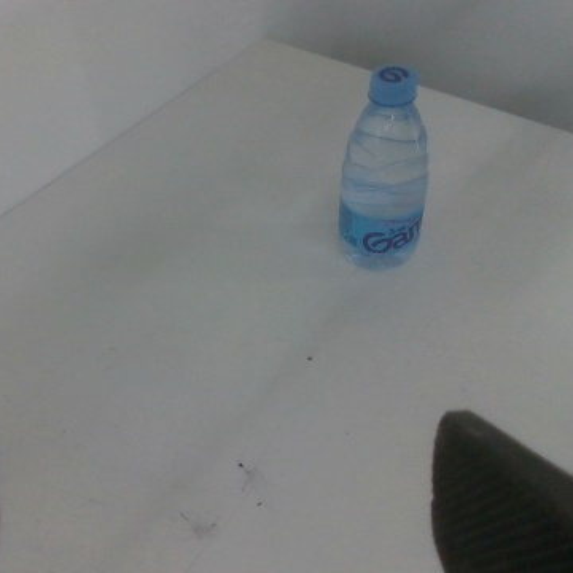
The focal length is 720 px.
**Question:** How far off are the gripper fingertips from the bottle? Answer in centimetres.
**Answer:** I estimate 43.1 centimetres.

